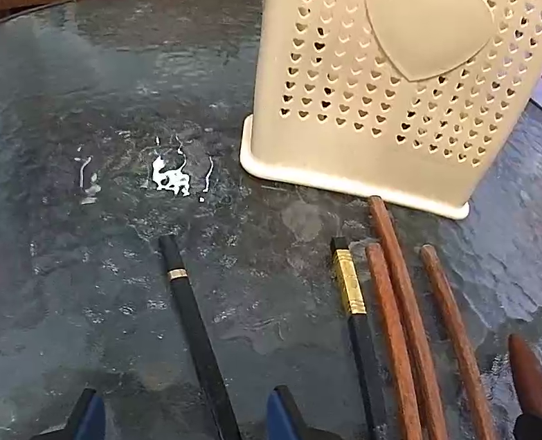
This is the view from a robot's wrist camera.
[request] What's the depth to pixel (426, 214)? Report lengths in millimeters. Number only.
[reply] 224
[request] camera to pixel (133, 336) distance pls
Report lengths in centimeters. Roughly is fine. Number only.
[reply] 14
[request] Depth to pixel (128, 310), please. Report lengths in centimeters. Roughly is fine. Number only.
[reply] 15
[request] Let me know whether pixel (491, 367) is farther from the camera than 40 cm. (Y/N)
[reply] N
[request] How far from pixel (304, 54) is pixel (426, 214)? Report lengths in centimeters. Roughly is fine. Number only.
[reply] 11
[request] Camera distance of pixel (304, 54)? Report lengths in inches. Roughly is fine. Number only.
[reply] 7
